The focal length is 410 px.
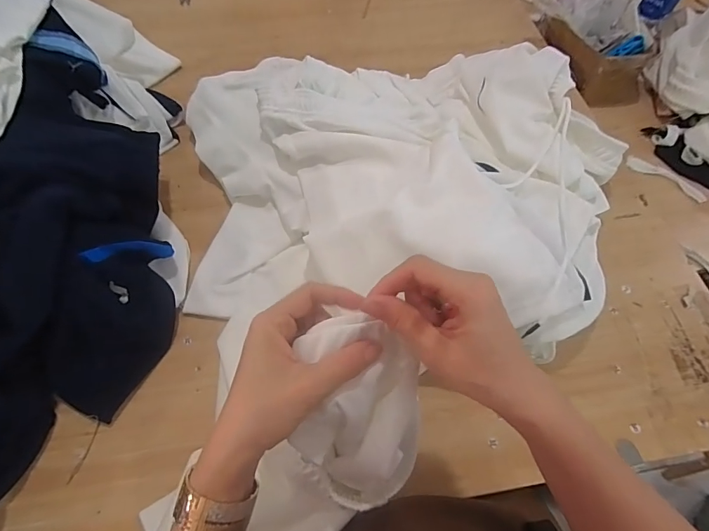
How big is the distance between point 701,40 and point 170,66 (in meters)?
0.912

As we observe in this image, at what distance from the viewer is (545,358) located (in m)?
0.486

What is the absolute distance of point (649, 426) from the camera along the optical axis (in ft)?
1.630

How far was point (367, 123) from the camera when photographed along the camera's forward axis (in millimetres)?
568

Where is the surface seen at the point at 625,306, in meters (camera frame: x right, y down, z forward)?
(0.359, 0.053, 0.565)

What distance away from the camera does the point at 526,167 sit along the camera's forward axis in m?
0.563

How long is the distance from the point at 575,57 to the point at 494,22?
0.588 feet

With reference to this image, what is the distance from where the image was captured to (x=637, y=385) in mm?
517

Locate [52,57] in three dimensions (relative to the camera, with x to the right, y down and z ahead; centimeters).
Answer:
(-38.2, -26.4, 49.7)

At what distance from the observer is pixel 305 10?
831 mm

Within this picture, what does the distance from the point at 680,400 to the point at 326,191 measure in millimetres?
499

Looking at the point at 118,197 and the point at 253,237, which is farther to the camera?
the point at 253,237

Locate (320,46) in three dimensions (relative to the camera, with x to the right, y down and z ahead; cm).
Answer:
(-6.8, -42.8, 78.4)

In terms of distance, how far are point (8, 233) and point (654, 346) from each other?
0.757 m

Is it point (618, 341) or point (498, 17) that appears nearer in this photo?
point (618, 341)

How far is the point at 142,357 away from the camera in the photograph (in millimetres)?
492

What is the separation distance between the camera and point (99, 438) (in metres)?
0.467

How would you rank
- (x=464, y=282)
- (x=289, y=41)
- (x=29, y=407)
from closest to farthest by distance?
(x=464, y=282)
(x=29, y=407)
(x=289, y=41)

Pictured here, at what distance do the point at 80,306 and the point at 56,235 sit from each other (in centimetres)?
8.1

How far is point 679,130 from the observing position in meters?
0.730

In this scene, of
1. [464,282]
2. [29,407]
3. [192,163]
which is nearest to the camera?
[464,282]

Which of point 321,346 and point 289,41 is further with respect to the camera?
point 289,41

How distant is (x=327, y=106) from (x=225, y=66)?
1.047 feet
